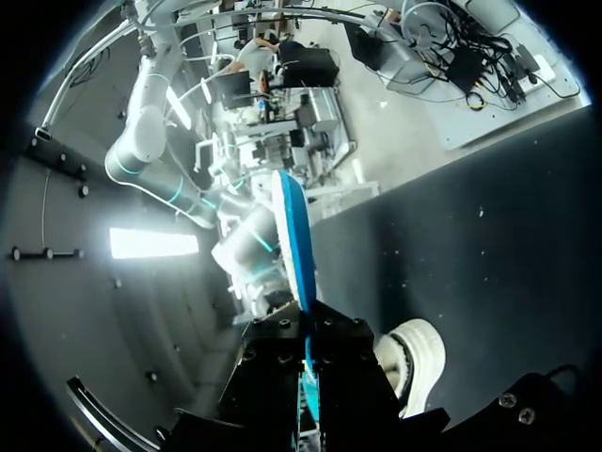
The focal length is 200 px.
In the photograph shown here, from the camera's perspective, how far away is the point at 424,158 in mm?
904

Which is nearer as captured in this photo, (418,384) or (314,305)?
(314,305)

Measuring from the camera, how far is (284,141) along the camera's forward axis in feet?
12.542

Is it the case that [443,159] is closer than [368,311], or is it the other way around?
[368,311]

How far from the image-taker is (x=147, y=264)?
238.4 centimetres

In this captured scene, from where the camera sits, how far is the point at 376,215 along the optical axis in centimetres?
25.7

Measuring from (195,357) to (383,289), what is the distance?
4.370 metres

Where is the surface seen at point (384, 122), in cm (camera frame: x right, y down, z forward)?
(53.8, -76.8, 116.4)

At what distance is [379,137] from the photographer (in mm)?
1279

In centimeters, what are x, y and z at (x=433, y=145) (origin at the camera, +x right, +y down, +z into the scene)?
(65.6, -45.4, 81.2)

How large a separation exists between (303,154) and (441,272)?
3185 millimetres

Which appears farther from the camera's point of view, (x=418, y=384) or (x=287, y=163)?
(x=287, y=163)

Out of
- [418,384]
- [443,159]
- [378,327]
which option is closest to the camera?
[418,384]

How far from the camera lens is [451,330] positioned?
5.30 inches

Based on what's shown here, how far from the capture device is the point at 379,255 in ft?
0.881

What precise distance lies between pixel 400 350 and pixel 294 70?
2.100 m

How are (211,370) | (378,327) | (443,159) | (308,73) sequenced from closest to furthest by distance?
(378,327)
(443,159)
(308,73)
(211,370)

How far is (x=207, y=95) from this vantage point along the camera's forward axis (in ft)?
13.406

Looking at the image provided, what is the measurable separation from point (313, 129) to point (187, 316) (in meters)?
4.061

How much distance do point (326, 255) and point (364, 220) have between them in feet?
0.956

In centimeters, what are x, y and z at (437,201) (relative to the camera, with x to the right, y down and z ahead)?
(11.2, -2.6, 14.3)

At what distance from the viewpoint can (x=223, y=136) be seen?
160.5 centimetres

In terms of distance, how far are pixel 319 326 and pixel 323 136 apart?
2.338 m
